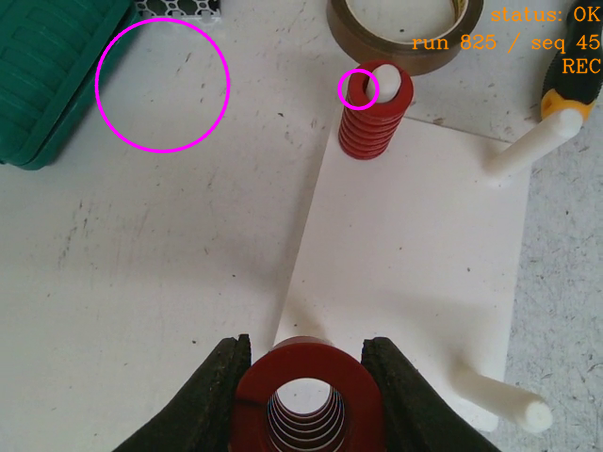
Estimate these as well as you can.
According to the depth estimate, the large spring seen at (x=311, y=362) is 0.078 m from the camera.
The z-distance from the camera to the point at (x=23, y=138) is 0.192 m.
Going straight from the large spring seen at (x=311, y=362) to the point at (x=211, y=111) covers 0.197 m.
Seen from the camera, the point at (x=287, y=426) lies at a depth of 0.095 m.
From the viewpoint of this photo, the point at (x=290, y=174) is 0.225 m away.
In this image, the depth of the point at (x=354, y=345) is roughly 0.192 m.
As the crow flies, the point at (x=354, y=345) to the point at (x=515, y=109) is 0.184 m.
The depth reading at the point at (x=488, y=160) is 0.213 m.
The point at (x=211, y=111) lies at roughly 0.233 m from the camera.
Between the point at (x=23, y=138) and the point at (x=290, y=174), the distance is 0.145 m.
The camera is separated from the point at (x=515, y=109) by 0.238 m.
